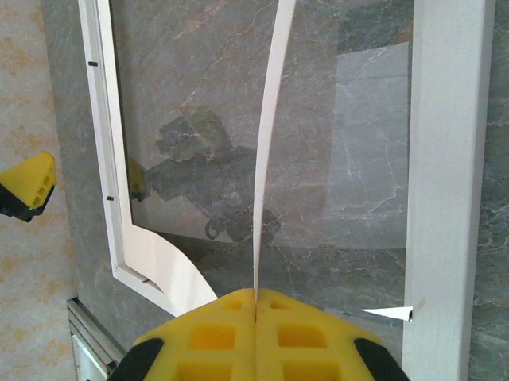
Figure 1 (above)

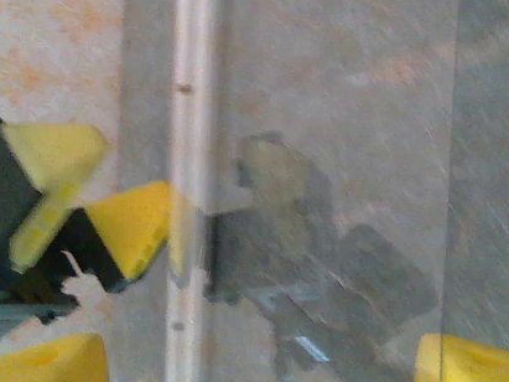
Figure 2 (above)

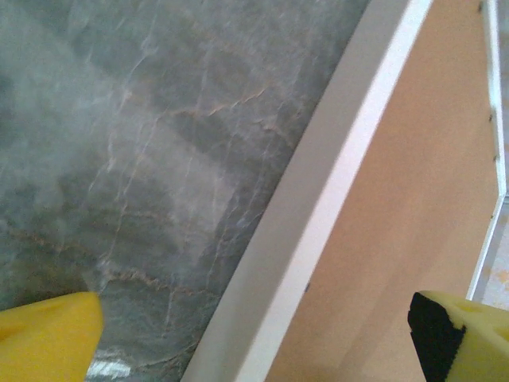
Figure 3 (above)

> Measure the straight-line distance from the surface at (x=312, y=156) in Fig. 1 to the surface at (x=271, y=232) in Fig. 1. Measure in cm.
Roughly 6.3 centimeters
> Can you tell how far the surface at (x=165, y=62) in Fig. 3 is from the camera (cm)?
Roughly 10.0 centimeters
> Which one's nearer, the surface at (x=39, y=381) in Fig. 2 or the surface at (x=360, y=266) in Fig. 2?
The surface at (x=39, y=381) in Fig. 2
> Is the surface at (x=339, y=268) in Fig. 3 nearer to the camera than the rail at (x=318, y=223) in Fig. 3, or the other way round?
The rail at (x=318, y=223) in Fig. 3
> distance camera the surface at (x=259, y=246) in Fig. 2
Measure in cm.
Roughly 25.2 centimeters
